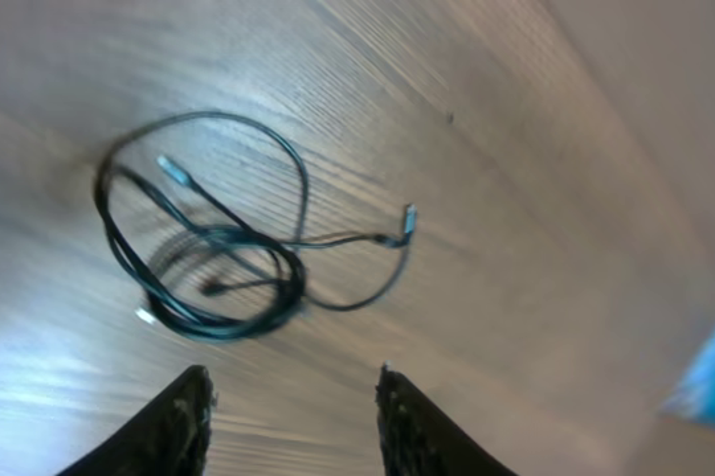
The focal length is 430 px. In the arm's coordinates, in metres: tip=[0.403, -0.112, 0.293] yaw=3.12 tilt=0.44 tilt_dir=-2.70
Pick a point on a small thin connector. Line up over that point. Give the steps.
Small thin connector: at (170, 165)
Where the gripper would land: (163, 190)
Gap right in the picture ≈ 0.007 m
Gap up in the picture ≈ 0.021 m
Picture right, in the arm's axes = (cos(yaw), sin(yaw)) = (cos(3.12), sin(3.12)) = (-1.000, 0.022)
Picture up, in the arm's axes = (-sin(yaw), cos(yaw)) = (-0.022, -1.000)
Move = gap right × picture right + gap up × picture up = 0.007 × (-1.000, 0.022) + 0.021 × (-0.022, -1.000) = (-0.007, -0.021) m
New position = tip + move = (0.403, -0.112) + (-0.007, -0.021) = (0.396, -0.133) m
Length of the move = √((-0.007)² + (-0.021)²) = 0.022 m
Lined up before the move (within 0.02 m)? 0.022 ≥ 0.02, so no
